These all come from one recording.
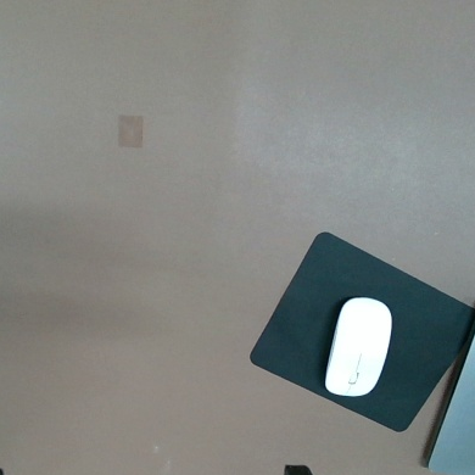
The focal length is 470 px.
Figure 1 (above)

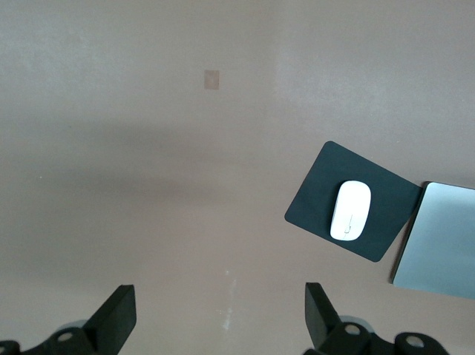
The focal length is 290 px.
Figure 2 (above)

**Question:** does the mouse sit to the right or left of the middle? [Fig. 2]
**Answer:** Right.

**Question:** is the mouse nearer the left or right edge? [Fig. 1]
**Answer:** Right.

